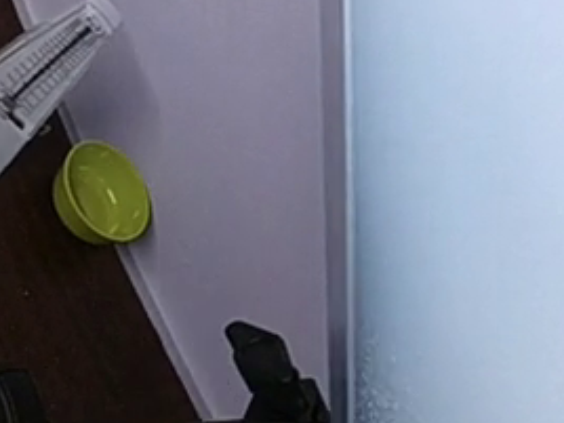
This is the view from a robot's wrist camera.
1. how about the spot at 346,127, is it farther than 7 cm from the camera
Reply YES or NO.
YES
2. is the spot at 188,318 further away than 200 cm from cam
Reply YES or NO.
NO
3. As seen in the photo, which lies farther from the camera: the spot at 249,316 or the spot at 485,154? Reply in plain English.
The spot at 249,316, by depth.
